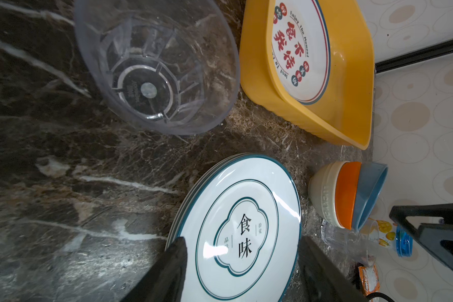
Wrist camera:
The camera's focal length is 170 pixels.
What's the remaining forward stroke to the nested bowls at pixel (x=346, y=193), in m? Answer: 0.149
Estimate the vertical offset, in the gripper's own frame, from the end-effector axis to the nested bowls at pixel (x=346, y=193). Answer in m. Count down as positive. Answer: 0.091
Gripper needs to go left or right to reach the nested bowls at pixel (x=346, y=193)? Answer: right
